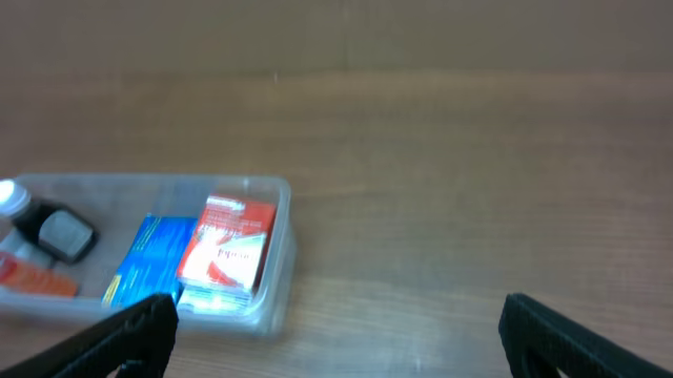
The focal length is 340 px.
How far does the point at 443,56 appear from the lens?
54.8 cm

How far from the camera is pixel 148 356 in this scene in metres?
0.084

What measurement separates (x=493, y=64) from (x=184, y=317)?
559mm

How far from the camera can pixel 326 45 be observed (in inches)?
22.09

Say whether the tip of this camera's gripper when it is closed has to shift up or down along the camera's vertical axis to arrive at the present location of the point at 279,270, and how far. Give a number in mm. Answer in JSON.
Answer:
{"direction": "down", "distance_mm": 45}

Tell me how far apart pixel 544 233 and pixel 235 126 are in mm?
443

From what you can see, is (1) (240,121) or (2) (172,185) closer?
(2) (172,185)

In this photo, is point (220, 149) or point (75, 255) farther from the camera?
point (220, 149)

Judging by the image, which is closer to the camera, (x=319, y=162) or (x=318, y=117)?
(x=319, y=162)

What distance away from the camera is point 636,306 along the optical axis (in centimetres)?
31.1

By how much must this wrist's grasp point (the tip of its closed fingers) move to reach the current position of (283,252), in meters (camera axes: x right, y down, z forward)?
(-0.050, 0.030, 0.246)

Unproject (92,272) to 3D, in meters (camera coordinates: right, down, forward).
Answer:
(-0.287, 0.101, 0.401)

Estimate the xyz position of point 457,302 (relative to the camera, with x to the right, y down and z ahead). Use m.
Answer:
(0.122, 0.113, 0.333)

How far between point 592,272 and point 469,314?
0.433 feet

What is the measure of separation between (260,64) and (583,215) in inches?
20.77

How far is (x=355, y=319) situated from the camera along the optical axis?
0.335 metres

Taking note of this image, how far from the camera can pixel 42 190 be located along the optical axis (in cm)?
37.5

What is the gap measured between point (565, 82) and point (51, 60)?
2.972 ft

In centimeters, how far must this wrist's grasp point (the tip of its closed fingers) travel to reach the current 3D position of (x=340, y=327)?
25.9

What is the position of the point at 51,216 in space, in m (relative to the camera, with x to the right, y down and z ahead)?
(-0.310, 0.032, 0.371)

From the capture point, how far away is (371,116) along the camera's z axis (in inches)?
20.18

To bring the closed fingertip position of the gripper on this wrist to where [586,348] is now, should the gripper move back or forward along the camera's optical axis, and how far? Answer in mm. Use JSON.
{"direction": "back", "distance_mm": 32}

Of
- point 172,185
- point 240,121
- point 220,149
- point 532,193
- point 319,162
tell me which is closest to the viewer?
point 172,185

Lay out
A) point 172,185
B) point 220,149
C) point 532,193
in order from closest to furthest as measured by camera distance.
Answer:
1. point 172,185
2. point 532,193
3. point 220,149

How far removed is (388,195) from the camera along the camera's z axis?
42.1 centimetres

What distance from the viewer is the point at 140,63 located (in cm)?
63.1

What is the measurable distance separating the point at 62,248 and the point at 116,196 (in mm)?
88
